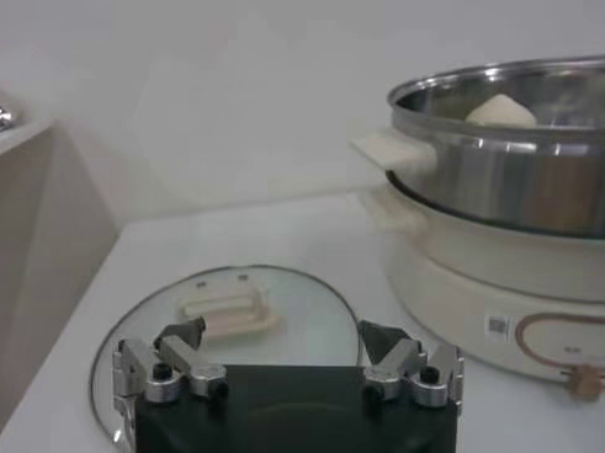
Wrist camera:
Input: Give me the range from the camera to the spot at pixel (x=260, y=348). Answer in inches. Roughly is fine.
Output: 16 inches
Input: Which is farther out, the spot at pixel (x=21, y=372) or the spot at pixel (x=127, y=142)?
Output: the spot at pixel (x=21, y=372)
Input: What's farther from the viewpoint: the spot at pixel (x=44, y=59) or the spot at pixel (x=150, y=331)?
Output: the spot at pixel (x=44, y=59)
